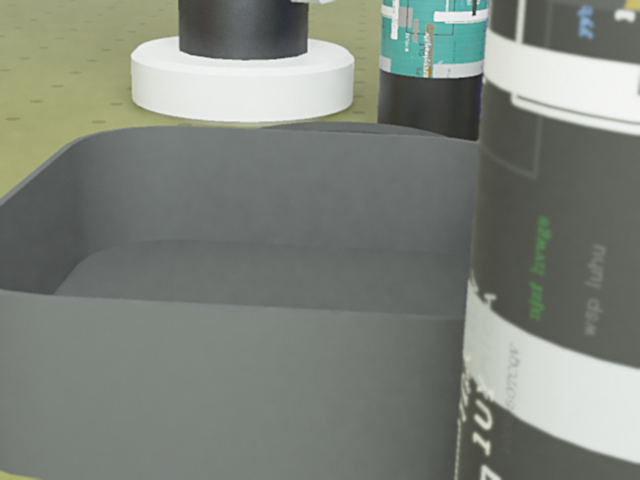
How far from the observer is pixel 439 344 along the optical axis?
0.28 metres

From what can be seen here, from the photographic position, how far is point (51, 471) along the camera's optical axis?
11.60 inches

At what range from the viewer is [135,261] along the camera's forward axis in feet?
1.46

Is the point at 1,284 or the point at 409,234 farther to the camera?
the point at 409,234

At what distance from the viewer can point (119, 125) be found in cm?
67.9

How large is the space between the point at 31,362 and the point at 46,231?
4.75 inches

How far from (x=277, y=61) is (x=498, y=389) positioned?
1.652 ft

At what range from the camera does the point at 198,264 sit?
445mm

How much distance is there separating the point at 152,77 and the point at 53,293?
0.31 meters

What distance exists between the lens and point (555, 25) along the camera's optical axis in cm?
19.1

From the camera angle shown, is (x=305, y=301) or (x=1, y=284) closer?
(x=1, y=284)

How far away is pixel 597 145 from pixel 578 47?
1.6 cm

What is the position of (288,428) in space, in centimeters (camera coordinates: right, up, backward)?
(-0.8, -4.7, -28.6)

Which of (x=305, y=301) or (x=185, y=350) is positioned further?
(x=305, y=301)

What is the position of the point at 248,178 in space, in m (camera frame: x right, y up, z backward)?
(-0.029, 0.025, -0.463)

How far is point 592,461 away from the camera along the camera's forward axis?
204 millimetres

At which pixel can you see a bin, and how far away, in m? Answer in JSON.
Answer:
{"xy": [236, 360], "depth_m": 0.281}

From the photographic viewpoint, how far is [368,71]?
34.33 inches
